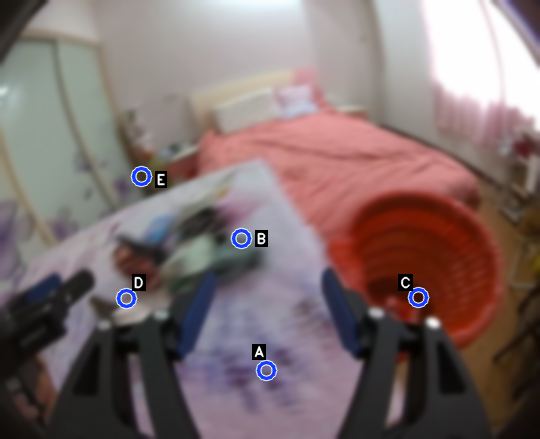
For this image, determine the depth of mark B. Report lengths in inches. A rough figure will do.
Approximately 10 inches.
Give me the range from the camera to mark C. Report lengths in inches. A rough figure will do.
I'd estimate 14 inches.
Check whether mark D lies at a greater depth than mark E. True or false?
False.
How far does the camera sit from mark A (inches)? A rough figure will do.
About 6 inches.
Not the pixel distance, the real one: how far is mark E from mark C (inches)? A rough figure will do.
Close to 104 inches.
